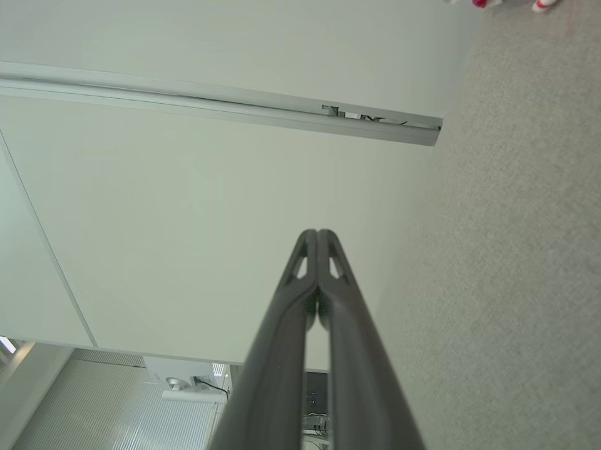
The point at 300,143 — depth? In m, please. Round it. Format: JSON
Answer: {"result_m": 0.69}
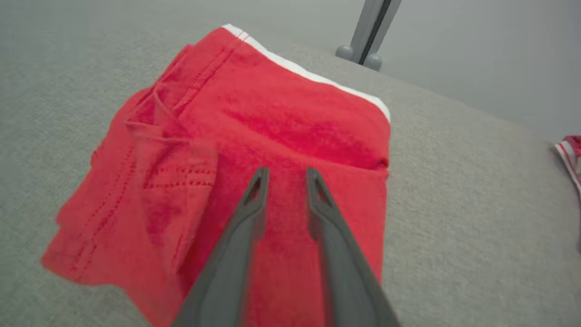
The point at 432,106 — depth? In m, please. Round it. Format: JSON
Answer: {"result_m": 0.24}
